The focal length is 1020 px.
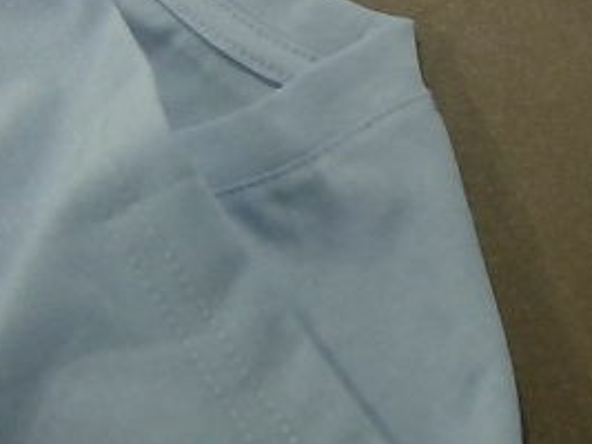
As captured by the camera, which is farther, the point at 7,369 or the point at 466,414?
the point at 7,369

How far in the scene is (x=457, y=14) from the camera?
0.710 feet

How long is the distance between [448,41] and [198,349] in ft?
0.269

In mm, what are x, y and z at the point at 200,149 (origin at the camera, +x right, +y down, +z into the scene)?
(-20, -15, 218)

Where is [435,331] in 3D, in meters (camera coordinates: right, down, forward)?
(0.026, 0.020, 0.190)

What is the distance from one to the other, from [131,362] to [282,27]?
7.9 centimetres

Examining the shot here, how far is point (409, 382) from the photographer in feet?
0.618

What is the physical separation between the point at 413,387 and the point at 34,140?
10.1 centimetres

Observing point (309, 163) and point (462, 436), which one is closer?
point (462, 436)

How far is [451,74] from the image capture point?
211 mm

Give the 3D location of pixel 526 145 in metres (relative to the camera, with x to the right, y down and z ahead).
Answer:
(0.046, -0.015, 0.201)

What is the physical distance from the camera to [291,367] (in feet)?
0.640

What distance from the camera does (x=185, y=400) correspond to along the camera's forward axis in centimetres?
19.8

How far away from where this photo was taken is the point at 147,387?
201mm

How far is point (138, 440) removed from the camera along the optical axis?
197 mm

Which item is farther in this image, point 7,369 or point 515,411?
point 7,369

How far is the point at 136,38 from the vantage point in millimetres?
234

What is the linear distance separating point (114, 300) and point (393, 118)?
0.067 m

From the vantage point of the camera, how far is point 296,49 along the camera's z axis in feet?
0.728
